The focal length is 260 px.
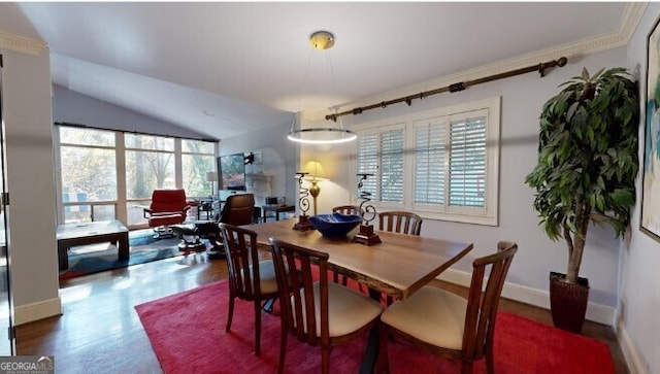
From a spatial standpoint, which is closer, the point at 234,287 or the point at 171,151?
the point at 234,287

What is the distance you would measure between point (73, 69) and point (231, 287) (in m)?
5.40

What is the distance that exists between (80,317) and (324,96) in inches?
137

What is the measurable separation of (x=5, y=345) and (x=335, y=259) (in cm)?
213

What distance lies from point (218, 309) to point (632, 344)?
3.04m

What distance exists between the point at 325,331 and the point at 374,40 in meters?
2.25

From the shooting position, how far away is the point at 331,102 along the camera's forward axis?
12.9 feet

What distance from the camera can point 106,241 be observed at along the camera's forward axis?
3645mm

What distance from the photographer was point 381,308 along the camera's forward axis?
1.53 metres

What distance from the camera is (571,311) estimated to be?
77.9 inches

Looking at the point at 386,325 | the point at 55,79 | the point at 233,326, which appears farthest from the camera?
the point at 55,79

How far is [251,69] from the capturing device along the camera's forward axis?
112 inches

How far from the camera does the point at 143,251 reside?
4.22 m

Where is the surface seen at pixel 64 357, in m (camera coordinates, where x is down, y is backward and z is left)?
(1.14, -1.75, 1.78)

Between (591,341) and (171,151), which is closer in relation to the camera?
(591,341)

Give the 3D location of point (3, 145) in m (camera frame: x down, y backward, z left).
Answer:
(-0.28, -1.79, 2.24)

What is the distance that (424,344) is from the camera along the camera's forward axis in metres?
1.28

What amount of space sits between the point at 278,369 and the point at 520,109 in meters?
2.98

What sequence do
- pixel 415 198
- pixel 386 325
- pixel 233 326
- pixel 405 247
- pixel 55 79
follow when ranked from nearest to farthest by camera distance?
1. pixel 386 325
2. pixel 405 247
3. pixel 233 326
4. pixel 415 198
5. pixel 55 79

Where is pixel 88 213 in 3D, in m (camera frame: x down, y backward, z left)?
(0.61, -5.93, 5.51)

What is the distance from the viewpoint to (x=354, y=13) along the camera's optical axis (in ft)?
6.24

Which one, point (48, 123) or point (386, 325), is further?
point (48, 123)

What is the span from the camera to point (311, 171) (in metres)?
4.04
